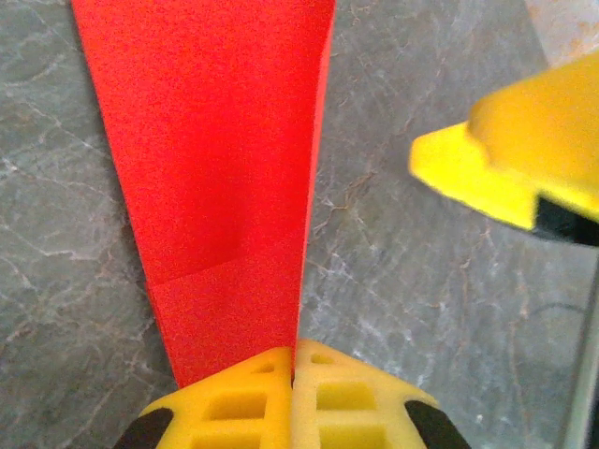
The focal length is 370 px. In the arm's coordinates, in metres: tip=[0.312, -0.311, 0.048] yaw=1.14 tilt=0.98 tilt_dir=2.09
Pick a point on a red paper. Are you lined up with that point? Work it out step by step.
Red paper: pixel (209, 84)
Spot straight below the gripper: (244, 357)
Gap right in the image ≈ -0.018 m
Gap up in the image ≈ 0.090 m
Image right, in the arm's axes = (cos(yaw), sin(yaw)) = (cos(1.14), sin(1.14)) = (0.418, 0.909)
Image up, in the arm's axes = (-sin(yaw), cos(yaw)) = (-0.909, 0.418)
Move = gap right · image right + gap up · image up = -0.018 · (0.418, 0.909) + 0.090 · (-0.909, 0.418) = (-0.089, 0.021) m
Goal = tip + move = (0.312, -0.311) + (-0.089, 0.021) = (0.223, -0.290) m
Length of the move = √((-0.089)² + 0.021²) = 0.091 m
Lined up (within 0.02 m)? 0.091 ≥ 0.02, so no
